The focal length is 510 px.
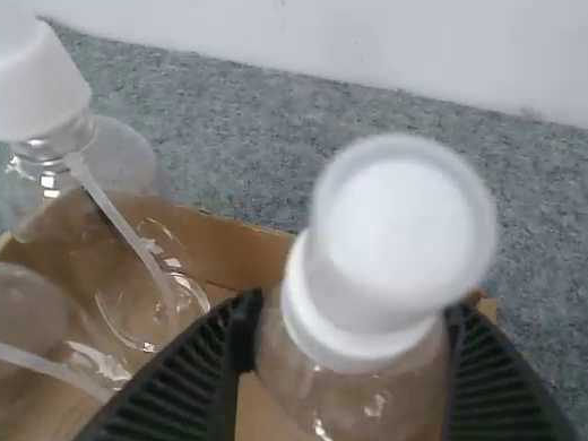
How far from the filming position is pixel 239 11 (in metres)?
0.29

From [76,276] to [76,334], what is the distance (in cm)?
2.2

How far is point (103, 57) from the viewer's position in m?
0.30

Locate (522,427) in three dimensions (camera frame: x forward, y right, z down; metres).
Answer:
(0.082, 0.037, 0.034)

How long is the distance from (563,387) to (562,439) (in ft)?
0.40

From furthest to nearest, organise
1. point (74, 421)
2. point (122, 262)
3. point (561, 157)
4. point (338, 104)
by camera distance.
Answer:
point (338, 104)
point (561, 157)
point (122, 262)
point (74, 421)

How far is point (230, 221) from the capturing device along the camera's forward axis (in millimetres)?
175

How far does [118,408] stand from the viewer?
3.45 inches

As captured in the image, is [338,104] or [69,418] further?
[338,104]

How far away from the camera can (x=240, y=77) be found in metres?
0.29

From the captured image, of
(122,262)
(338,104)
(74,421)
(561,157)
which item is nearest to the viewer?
(74,421)

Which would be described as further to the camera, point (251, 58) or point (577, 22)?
point (251, 58)

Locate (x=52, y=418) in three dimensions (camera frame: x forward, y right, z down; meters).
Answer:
(0.185, -0.084, 0.069)

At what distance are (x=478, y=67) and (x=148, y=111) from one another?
17.7 cm

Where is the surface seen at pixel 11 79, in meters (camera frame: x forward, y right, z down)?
(0.109, -0.058, -0.029)

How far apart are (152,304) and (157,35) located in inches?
7.25

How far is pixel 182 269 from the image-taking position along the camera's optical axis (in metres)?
0.21

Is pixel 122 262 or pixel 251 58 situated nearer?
pixel 122 262

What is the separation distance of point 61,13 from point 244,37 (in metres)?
0.12

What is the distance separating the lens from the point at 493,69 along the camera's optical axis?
0.26 metres

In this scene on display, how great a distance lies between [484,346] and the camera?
0.10 metres

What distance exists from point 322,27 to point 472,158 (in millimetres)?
109

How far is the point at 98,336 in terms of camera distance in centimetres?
20.2
